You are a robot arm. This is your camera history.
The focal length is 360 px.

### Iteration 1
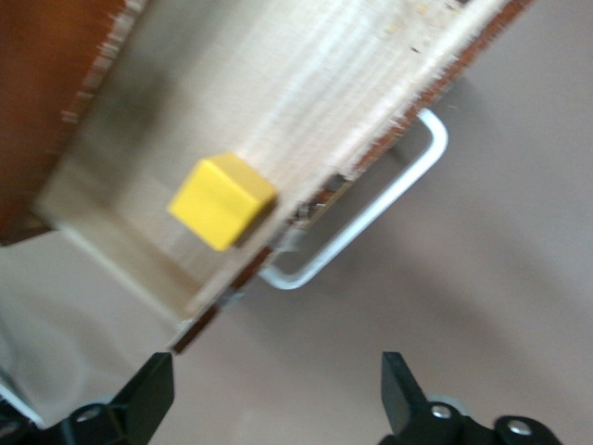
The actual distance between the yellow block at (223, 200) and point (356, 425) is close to 39.5 cm.

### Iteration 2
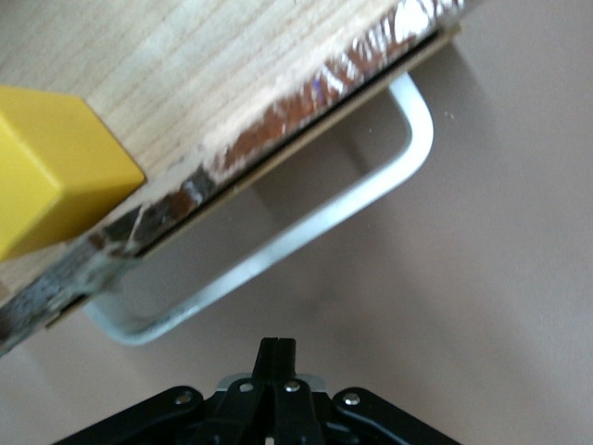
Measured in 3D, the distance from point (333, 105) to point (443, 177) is 19.5 cm.
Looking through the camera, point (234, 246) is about 30.7 cm away.

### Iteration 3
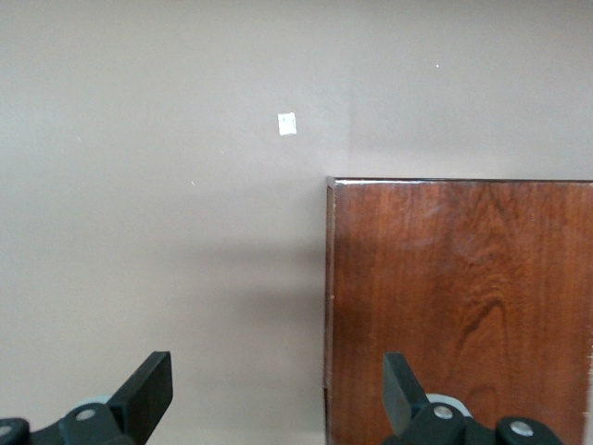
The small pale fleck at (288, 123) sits 52.7 cm from the camera.
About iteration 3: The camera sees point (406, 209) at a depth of 33.0 cm.
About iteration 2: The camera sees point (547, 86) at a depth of 23.7 cm.
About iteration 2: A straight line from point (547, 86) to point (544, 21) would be 4.0 cm long.
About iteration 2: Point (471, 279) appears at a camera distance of 27.7 cm.
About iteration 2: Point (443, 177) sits 26.3 cm from the camera.
